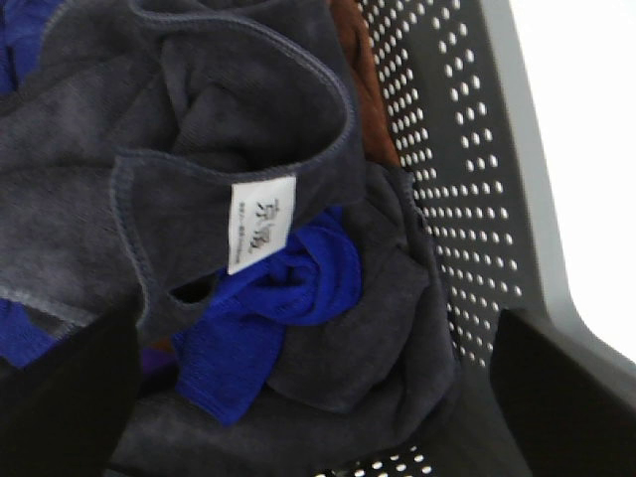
How do the blue cloth seen at (267, 308) and the dark gray towel seen at (198, 108) compare, which is closer to the camera? Answer in a sentence. Between the blue cloth seen at (267, 308) and the dark gray towel seen at (198, 108), the one more in the foreground is the dark gray towel.
Work out how far the white label seen at (261, 221) is from the camera's viewpoint. Answer in a sentence. In this image, the depth of the white label seen at (261, 221) is roughly 0.180 m.
Determine whether point (362, 324) is positioned at a distance of less than 0.2 m from the camera. Yes or no? No.
the depth at point (213, 39)? Answer in a sentence. Measured from the camera, point (213, 39) is 0.201 m away.
Which is farther out, point (104, 336) or point (315, 197)? Answer in a sentence. Comparing point (315, 197) and point (104, 336), the more distant object is point (315, 197).
What depth does the camera see point (375, 95) at? Answer in a sentence. In this image, the depth of point (375, 95) is roughly 0.296 m.
Report the point-to-point distance between the white label seen at (261, 221) and the blue cloth seen at (267, 308). Answer in a sentence. A straight line from the white label seen at (261, 221) to the blue cloth seen at (267, 308) would be 0.088 m long.
